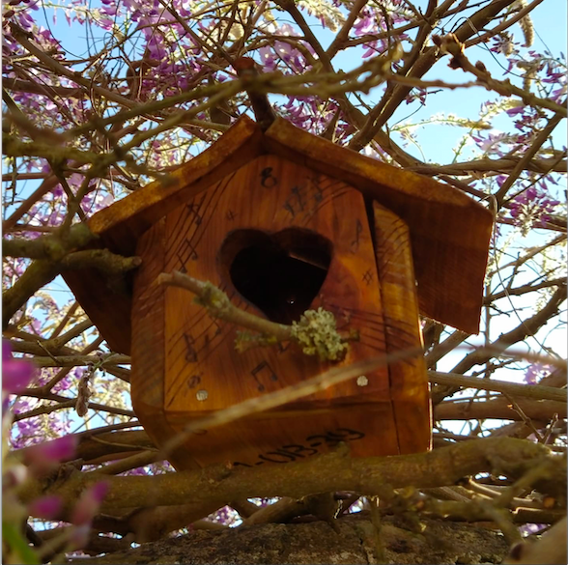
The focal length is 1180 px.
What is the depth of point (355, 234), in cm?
62.6
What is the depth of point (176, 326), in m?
0.61
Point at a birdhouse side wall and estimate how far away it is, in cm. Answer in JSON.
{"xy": [402, 329], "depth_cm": 59.3}
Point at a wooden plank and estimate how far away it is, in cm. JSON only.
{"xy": [270, 370], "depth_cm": 58.7}
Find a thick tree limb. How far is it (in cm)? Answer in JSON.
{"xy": [312, 476], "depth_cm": 58.7}
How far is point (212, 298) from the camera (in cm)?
54.4
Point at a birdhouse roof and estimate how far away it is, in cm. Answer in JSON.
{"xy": [383, 183], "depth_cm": 63.8}
